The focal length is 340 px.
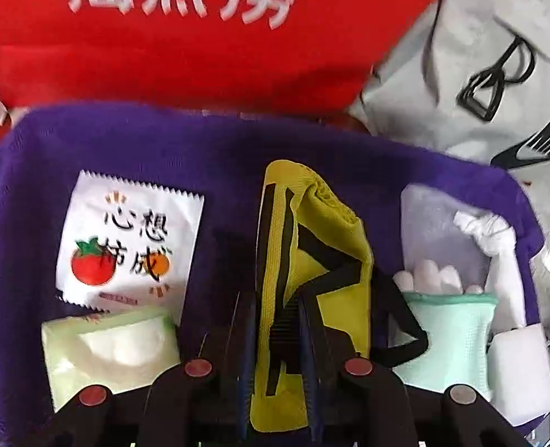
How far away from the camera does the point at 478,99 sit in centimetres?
17.9

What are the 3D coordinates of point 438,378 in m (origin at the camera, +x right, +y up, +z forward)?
(0.087, -0.083, 0.154)

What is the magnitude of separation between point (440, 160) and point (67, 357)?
23.2 centimetres

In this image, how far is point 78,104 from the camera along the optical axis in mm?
134

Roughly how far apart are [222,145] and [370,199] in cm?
9.8

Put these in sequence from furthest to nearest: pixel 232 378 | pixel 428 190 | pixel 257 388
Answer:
pixel 428 190 → pixel 257 388 → pixel 232 378

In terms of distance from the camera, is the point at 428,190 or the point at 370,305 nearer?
the point at 370,305

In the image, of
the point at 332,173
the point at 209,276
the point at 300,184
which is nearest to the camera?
the point at 300,184

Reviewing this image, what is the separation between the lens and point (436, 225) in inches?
8.40

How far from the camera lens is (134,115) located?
14.2 cm

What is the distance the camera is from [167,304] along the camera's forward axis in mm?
147

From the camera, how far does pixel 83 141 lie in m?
0.137

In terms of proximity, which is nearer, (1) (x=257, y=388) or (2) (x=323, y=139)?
(1) (x=257, y=388)

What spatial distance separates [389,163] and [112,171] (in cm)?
15.5

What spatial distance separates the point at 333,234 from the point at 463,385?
3.55 inches

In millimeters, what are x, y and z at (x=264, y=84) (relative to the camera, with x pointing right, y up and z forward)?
(-5, 72, 167)

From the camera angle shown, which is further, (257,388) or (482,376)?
(482,376)

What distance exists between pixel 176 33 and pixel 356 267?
0.441 feet

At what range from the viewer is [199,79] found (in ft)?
0.516

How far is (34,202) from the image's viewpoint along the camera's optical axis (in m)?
0.126

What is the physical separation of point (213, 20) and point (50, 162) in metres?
0.098

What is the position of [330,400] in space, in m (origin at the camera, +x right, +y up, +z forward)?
(0.012, -0.040, 0.070)

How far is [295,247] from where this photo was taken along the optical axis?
0.431ft
